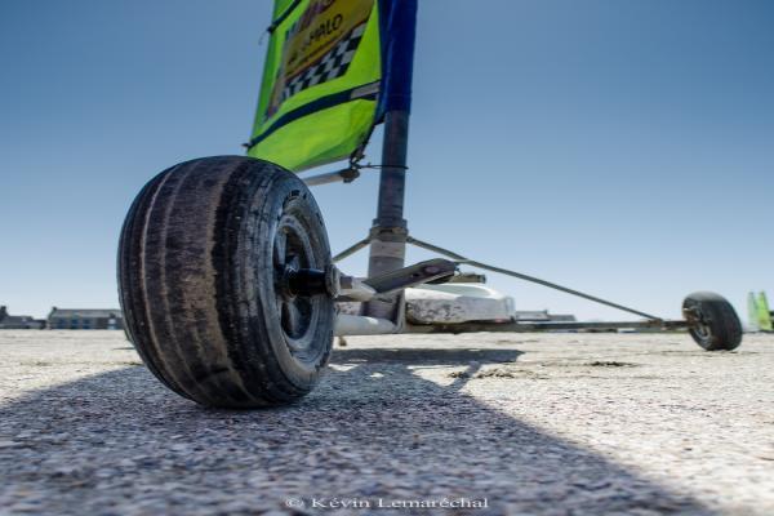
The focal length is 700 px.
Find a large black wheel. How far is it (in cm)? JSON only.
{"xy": [227, 283], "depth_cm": 99.1}
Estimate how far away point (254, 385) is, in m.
1.03
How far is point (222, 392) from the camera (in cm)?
102.9
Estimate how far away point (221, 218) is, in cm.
101.1
